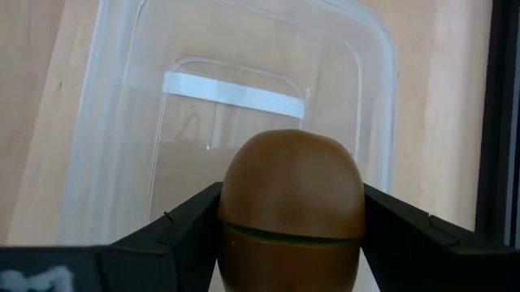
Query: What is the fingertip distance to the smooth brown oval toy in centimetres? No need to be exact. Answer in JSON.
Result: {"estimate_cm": 3}
